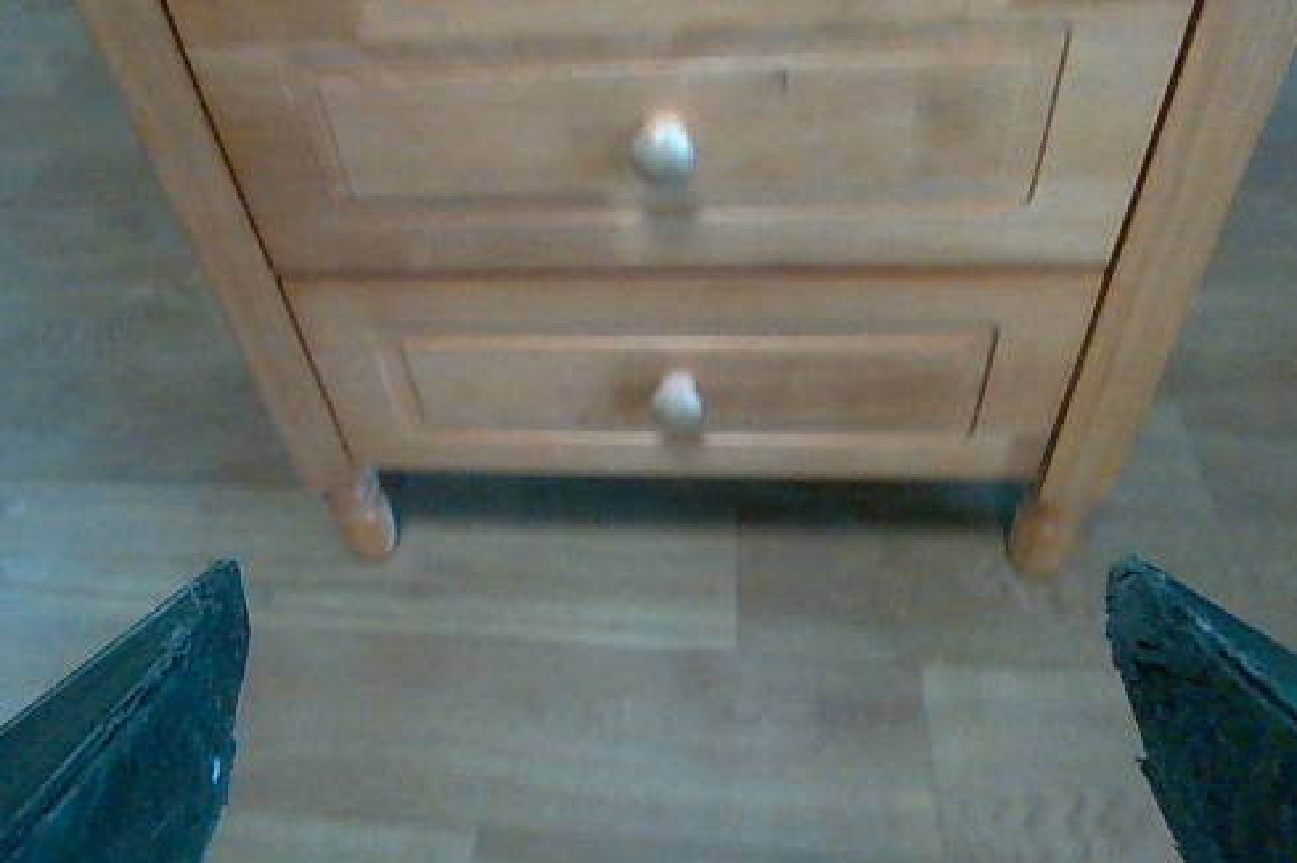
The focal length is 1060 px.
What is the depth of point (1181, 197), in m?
0.42
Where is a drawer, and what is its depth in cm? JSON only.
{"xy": [803, 371], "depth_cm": 51.2}
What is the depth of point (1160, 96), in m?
0.38
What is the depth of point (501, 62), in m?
0.40
